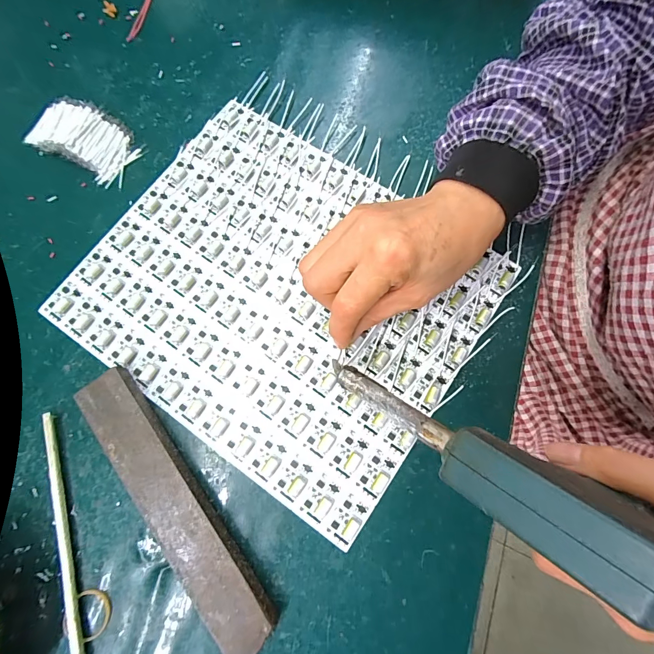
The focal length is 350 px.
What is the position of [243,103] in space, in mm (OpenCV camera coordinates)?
(-75, -201, 318)

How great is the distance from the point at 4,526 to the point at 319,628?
223 millimetres

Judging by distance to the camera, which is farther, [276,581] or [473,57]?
[473,57]

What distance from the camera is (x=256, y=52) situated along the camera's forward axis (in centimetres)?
33.3

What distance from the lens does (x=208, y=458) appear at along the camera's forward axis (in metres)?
0.249

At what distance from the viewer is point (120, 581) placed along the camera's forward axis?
23.1 centimetres

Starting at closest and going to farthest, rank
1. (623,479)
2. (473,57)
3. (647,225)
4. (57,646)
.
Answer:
(623,479) < (647,225) < (57,646) < (473,57)

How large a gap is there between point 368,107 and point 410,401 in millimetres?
257

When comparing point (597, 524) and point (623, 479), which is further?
point (623, 479)

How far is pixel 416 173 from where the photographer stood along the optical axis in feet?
0.974

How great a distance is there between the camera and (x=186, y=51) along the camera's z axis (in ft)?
1.105

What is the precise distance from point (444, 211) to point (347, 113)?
0.541 ft

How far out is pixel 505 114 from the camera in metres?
0.218

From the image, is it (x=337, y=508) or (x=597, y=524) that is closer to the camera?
(x=597, y=524)

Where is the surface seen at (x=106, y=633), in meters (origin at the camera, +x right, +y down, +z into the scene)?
(-0.141, 0.195, 0.225)

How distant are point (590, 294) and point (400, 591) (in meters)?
0.271

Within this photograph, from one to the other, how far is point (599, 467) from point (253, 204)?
286mm

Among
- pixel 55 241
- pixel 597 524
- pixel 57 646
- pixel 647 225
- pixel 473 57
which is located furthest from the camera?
pixel 473 57

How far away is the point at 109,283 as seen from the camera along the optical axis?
0.914 feet

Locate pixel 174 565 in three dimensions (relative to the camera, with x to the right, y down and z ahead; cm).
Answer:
(-9.5, 14.9, 22.0)

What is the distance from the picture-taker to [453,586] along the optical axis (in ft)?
0.746

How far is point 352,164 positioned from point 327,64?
111mm

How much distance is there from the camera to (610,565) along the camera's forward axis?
119mm
